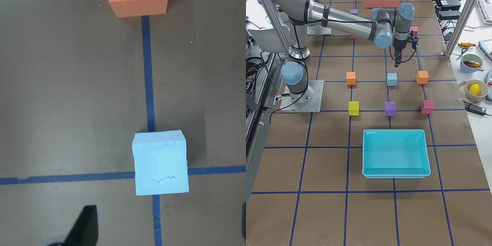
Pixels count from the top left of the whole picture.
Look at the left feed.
- For alignment with the blue block @ <160, 162>, what lateral step should the arm take (mm)?
= left 2
- Camera distance of the blue block @ <160, 162> (mm)?
= 259
- How far above or below the gripper's pointing line is the blue block @ <160, 162> in the wrist camera image (mm)?
= up 7
